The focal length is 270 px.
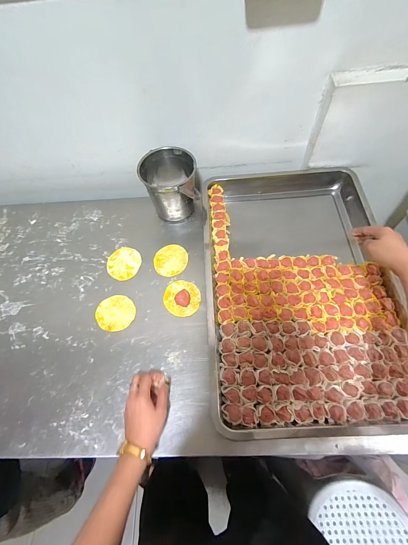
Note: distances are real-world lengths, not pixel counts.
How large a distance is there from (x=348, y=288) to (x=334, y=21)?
47.9 centimetres

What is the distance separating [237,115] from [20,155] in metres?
0.84

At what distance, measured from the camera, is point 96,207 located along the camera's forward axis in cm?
75.1

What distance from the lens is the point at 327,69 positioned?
52.9cm

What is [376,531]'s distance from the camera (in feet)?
2.13

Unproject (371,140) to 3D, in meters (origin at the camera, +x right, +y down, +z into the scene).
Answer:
(0.398, -0.314, 0.635)

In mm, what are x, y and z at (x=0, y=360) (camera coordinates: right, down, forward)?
(-426, 185, 560)

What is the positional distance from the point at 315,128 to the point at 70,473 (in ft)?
4.77

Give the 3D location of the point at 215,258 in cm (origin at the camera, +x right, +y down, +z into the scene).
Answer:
(2.7, -3.2, 62.2)

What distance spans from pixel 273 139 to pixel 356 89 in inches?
7.37

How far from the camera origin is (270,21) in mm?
462

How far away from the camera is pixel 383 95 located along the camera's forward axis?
1.836 feet

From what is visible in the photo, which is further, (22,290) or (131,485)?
(22,290)

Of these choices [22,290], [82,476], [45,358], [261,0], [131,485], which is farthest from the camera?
[82,476]

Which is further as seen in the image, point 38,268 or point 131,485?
point 38,268

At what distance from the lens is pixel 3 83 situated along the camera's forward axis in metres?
0.89

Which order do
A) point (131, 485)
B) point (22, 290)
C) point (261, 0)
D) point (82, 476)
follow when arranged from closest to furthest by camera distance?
point (131, 485) → point (261, 0) → point (22, 290) → point (82, 476)

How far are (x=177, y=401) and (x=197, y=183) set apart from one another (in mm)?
553

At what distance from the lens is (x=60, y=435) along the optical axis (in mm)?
488

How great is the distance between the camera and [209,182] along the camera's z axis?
2.254 ft

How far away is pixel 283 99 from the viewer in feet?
1.93

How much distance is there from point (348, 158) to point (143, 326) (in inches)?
25.27
